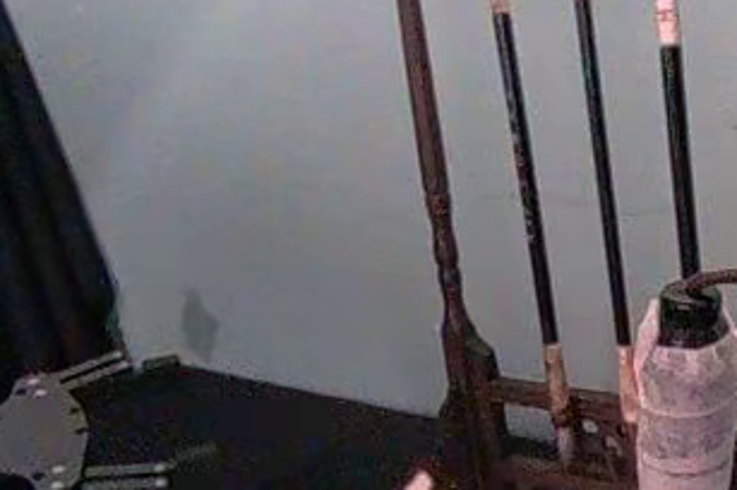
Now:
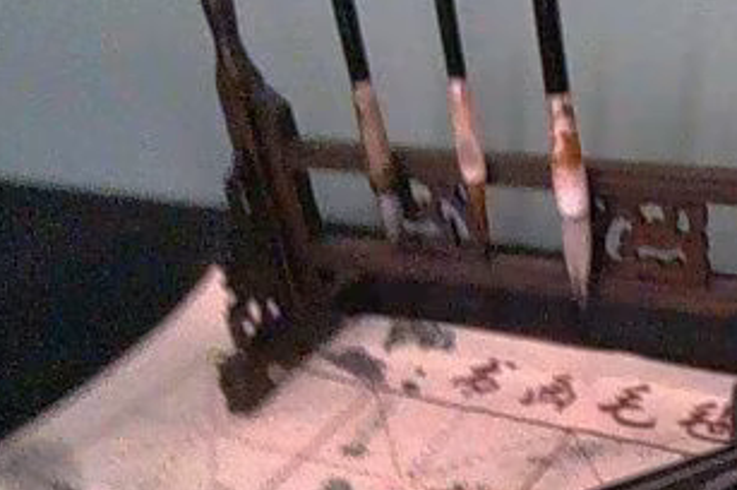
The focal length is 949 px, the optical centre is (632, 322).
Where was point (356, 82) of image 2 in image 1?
[547, 338]
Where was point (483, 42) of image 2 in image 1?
[644, 307]
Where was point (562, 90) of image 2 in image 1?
hidden
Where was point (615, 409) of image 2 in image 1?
out of view
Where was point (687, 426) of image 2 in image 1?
out of view
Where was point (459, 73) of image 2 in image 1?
[626, 340]
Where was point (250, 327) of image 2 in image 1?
out of view
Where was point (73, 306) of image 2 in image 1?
out of view
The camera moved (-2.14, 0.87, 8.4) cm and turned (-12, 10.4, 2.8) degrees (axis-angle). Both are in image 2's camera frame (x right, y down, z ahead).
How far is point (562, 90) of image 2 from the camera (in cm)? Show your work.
Match in image 1: hidden, so can't triangulate
Estimated depth ≈ 32.3 cm
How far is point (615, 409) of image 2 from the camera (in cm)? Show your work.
Match in image 1: out of view, so can't triangulate
Estimated depth ≈ 39.2 cm
